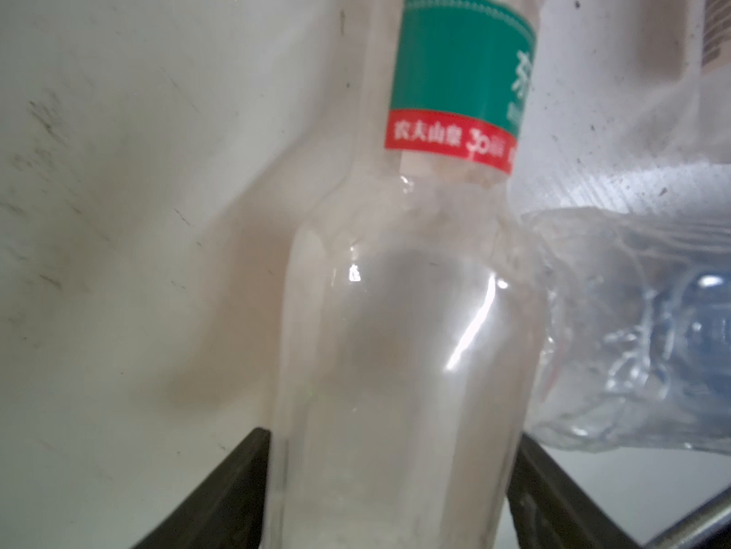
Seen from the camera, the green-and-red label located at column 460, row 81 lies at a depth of 0.060 meters.
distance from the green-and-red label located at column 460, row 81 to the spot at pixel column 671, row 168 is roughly 0.101 meters
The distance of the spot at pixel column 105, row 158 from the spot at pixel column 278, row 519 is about 0.122 meters.
